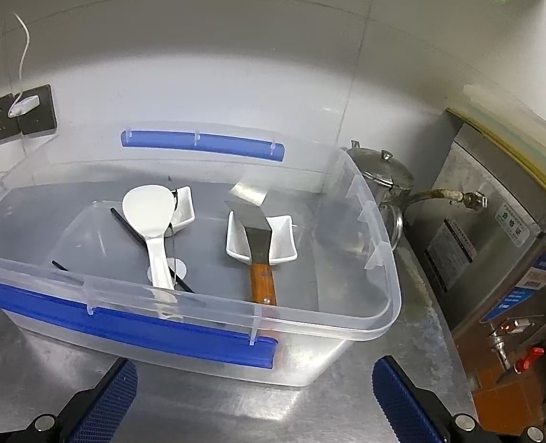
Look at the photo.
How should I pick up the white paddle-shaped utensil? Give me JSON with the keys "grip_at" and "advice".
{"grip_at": "the narrow handle", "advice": "Lift it gently upwards so it clears the side of the bin, and avoid touching the rounded end that may meet food."}
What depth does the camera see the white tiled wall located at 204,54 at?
It's about 37.0 cm away.
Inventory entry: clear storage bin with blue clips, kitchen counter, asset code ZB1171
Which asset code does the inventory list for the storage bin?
The storage bin is listed under asset code ZB1171.
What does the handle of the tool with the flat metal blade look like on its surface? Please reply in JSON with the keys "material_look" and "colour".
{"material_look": "wood-like", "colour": "reddish brown"}
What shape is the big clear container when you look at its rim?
Its rim is roughly a rectangle with rounded corners.
